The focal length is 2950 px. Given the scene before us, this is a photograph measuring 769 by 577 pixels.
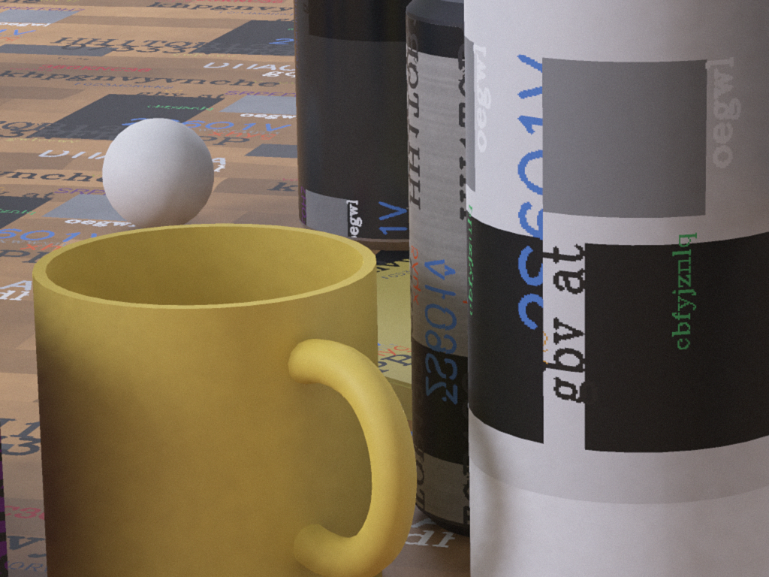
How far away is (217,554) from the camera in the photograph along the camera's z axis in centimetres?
66.7

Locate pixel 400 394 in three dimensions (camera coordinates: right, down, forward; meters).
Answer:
(0.005, 0.030, 0.831)

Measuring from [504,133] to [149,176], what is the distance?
0.42 metres

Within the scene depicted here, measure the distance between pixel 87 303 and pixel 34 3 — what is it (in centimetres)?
91.0

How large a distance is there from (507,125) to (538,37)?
0.072ft

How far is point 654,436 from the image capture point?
24.85 inches

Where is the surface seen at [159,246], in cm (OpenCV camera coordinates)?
(-5.5, -1.0, 72.6)

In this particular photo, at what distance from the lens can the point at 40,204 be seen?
109.8 centimetres

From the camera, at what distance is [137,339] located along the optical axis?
65.6 centimetres

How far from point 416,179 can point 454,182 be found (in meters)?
0.01

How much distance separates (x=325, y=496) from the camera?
2.215ft

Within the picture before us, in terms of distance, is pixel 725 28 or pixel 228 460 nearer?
pixel 725 28

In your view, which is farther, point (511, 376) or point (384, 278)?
point (384, 278)

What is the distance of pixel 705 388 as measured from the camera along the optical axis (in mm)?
630

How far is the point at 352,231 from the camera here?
3.342 ft

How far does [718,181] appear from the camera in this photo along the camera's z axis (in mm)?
620

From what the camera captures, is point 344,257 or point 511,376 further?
point 344,257

